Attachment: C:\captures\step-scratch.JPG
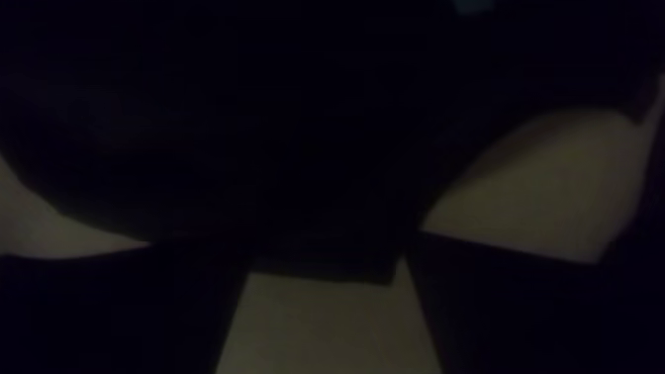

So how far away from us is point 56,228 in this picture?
About 12.5 centimetres

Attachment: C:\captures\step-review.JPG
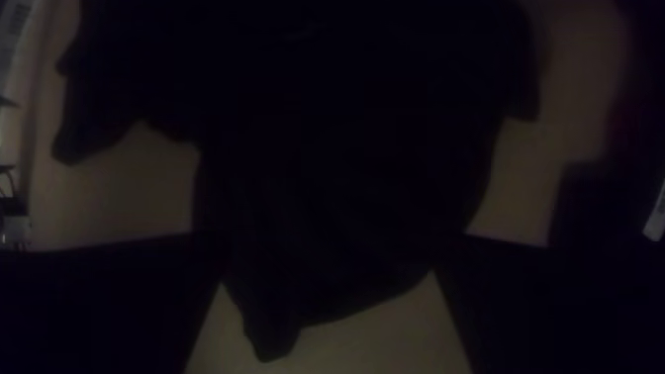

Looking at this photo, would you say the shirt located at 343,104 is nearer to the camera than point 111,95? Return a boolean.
True

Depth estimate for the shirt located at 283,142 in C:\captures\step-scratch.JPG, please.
About 9.9 centimetres

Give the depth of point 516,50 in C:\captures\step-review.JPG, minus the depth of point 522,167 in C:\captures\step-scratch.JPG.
5.3 centimetres

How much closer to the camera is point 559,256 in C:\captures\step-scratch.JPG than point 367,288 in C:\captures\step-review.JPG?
5.0 centimetres

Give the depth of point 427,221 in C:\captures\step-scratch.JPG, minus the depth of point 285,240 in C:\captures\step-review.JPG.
-6.1 centimetres

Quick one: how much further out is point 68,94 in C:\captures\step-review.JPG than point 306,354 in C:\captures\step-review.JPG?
About 10.8 centimetres

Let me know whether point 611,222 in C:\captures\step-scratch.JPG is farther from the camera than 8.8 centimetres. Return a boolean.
True

